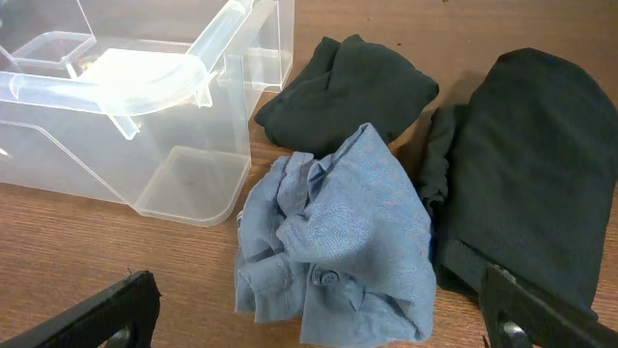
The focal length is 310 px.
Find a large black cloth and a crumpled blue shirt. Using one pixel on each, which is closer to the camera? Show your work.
Large black cloth: at (531, 164), depth ≈ 22.0 cm
Crumpled blue shirt: at (333, 232), depth ≈ 16.2 cm
Depths: 16.2 < 22.0
Closer to the camera: crumpled blue shirt
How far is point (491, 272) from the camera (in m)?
0.088
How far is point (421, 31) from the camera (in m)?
0.424
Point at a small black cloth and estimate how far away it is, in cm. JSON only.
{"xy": [348, 88], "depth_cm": 26.7}
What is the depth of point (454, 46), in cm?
39.8
